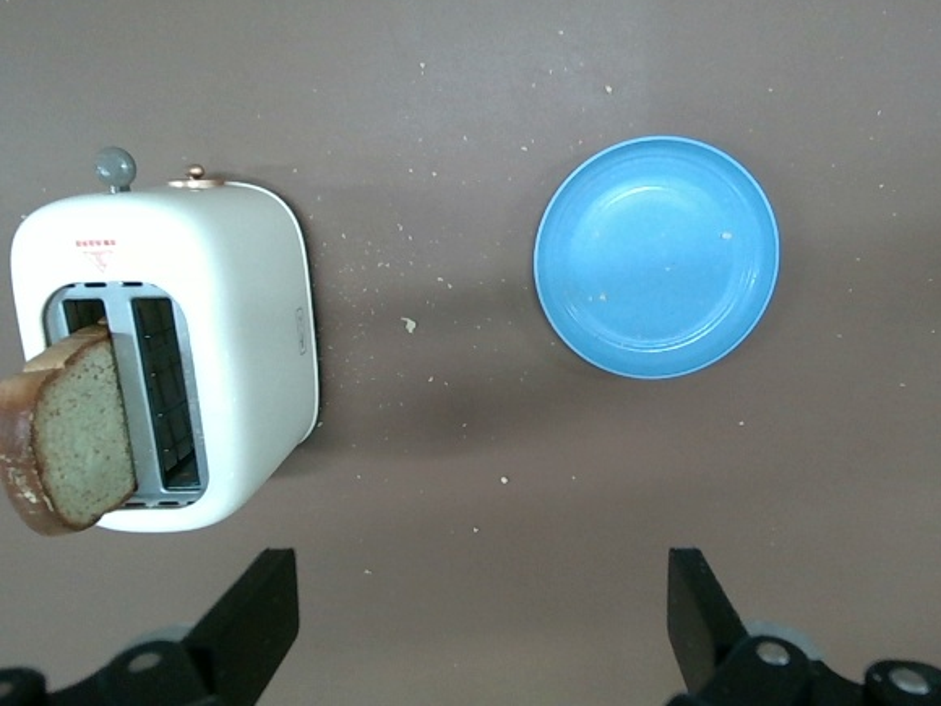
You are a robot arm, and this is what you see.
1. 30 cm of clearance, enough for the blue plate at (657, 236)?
Yes.
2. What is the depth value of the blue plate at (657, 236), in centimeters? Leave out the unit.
52.2
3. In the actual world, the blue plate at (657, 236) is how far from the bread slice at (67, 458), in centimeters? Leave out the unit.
43.1
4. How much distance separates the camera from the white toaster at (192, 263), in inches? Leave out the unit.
14.6
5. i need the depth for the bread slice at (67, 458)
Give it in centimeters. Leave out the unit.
34.7
